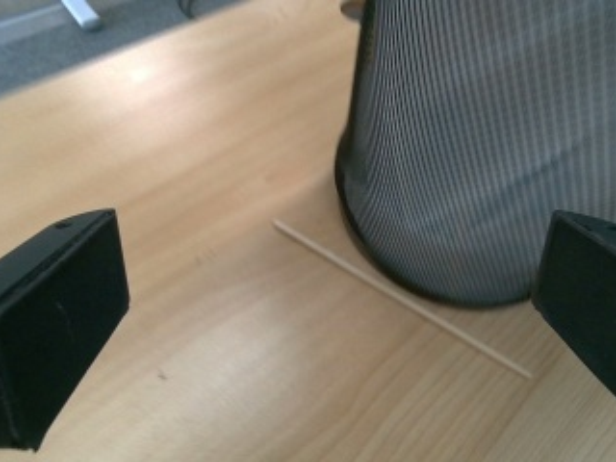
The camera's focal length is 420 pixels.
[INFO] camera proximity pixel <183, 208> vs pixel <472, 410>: Pixel <472, 410>.
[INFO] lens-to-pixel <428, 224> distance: 9 inches.
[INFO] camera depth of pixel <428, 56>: 7 inches.
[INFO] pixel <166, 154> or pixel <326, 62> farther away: Pixel <326, 62>.
